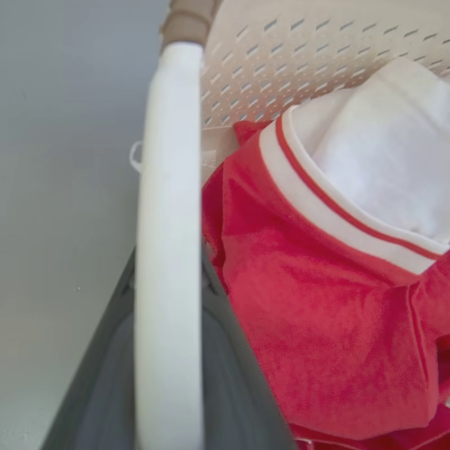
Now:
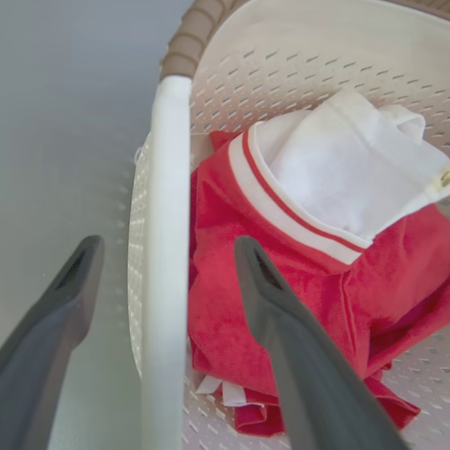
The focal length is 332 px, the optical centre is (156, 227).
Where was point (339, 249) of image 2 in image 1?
[406, 256]
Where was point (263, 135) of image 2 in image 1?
[301, 120]
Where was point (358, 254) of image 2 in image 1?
[431, 261]
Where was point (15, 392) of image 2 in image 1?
on the gripper
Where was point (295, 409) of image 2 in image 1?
on the gripper
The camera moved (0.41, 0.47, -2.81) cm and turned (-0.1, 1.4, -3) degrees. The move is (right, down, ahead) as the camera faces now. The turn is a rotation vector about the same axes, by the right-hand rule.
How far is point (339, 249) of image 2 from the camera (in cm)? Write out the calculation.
Match in image 1: (406, 256)
Lens distortion: too large to triangulate
Estimated depth ≈ 14.1 cm
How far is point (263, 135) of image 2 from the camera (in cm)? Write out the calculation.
Match in image 1: (301, 120)
Lens distortion: small
Without the rotation = (301, 120) rotated by (0.1, -1.4, 3) degrees = (297, 128)
Disparity in x = 297 - 263 = 34 px
Pixels from centre = 297 - 156 = 141 px
Depth = (focal length × move right - pixels from centre × move ahead) / disparity = (332 × 0.41 - 141 × (-2.81)) / 34 = (136.12 - (-396.21)) / 34 = 532.33 / 34 = 15.7 cm
